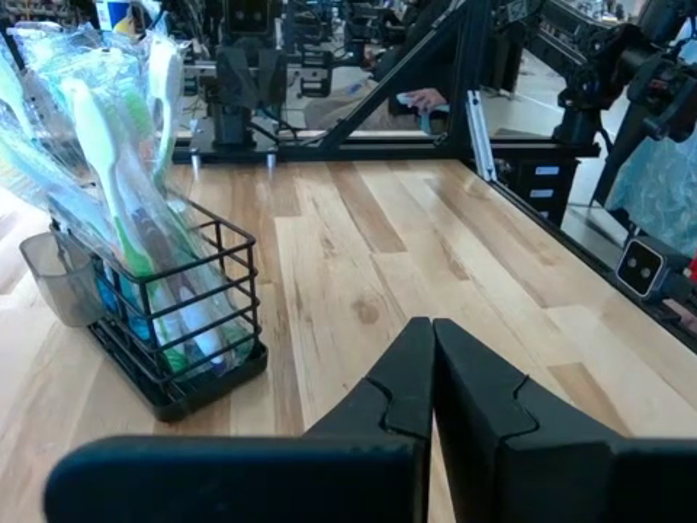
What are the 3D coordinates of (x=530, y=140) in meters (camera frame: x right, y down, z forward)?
(0.328, -0.218, 0.822)

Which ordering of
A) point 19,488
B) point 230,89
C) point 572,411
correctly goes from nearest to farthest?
1. point 572,411
2. point 19,488
3. point 230,89

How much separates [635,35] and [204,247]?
66.9 cm

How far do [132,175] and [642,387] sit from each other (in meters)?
0.36

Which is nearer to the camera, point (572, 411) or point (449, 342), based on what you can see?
point (572, 411)

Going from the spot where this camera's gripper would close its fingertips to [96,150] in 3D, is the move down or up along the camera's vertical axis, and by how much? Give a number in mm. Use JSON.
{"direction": "up", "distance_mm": 65}

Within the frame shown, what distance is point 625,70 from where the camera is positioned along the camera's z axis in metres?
0.67

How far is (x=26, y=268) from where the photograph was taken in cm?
45.4

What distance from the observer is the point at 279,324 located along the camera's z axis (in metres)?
0.39

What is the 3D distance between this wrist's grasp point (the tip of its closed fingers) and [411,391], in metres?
0.04

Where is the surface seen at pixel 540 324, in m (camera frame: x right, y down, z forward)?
(0.166, 0.054, 0.392)

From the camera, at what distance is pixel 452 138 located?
2.527ft

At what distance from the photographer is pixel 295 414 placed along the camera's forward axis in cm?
30.4

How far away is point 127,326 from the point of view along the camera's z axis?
289 mm

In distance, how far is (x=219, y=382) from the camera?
31.2cm

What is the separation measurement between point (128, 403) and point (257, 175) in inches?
17.25

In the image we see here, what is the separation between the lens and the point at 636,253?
41.8 centimetres

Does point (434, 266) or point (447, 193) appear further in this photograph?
point (447, 193)

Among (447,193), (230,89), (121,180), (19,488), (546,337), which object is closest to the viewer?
(121,180)

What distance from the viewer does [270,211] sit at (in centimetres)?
58.1

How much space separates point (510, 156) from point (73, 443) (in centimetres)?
73.3

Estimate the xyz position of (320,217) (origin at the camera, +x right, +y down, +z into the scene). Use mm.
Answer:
(-33, -53, 568)

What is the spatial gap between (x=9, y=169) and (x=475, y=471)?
22.3 centimetres

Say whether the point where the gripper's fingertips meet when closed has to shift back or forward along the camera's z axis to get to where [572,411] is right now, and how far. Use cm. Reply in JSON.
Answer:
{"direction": "back", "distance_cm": 4.6}

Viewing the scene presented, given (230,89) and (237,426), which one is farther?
(230,89)

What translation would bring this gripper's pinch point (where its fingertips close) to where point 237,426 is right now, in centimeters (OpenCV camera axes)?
(-8.7, 8.2, 18.8)

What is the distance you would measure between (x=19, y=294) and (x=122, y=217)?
260 mm
